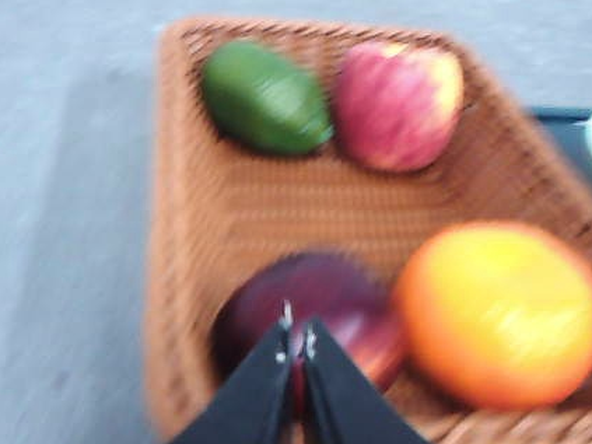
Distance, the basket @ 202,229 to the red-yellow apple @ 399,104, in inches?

Looks like 5.1in.

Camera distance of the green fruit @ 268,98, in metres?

I'd estimate 0.342m.

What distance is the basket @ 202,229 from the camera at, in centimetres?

27.3cm or so.

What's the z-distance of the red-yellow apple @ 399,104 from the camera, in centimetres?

Looks like 33.1cm.

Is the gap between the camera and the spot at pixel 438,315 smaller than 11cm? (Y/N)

N

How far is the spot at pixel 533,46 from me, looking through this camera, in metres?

It's about 0.570m away.

